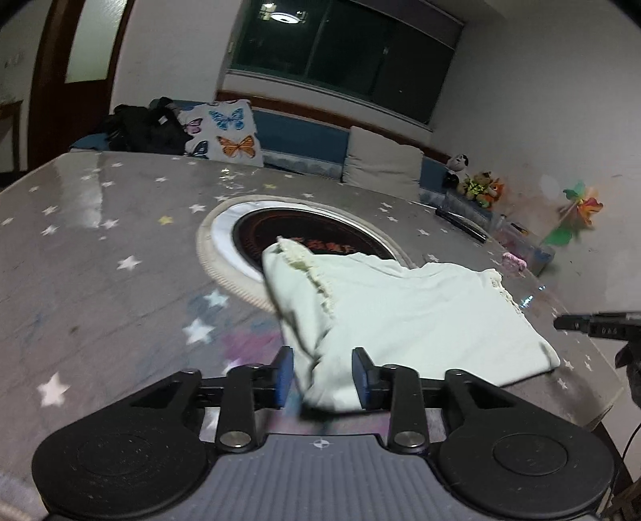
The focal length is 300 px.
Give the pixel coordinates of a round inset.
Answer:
(248, 229)

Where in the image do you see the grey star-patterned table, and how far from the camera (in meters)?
[100, 260], 0.240 meters

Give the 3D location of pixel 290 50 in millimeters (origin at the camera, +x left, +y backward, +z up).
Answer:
(283, -2093, 2112)

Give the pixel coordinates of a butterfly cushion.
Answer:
(226, 134)

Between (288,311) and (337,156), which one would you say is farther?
(337,156)

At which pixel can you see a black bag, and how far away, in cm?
[144,126], 120.5 cm

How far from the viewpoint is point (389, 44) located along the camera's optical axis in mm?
2182

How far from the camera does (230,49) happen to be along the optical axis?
5.426 ft

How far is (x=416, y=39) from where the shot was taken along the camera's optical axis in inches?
85.07

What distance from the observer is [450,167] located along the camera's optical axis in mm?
2266

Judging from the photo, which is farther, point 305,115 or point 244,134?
point 305,115

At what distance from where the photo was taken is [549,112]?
4.432 ft

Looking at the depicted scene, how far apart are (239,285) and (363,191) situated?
52.7 cm

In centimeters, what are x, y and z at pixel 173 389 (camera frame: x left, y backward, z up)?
(4.9, -8.4, -3.5)

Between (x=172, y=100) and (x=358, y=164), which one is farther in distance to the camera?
(x=358, y=164)

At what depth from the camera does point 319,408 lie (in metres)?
0.181

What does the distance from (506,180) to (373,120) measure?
4.571 ft

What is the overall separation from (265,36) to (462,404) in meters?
2.989

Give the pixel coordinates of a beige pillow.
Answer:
(380, 168)

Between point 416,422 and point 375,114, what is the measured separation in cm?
297.7

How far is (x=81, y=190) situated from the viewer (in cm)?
34.1

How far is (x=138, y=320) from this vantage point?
8.04 inches
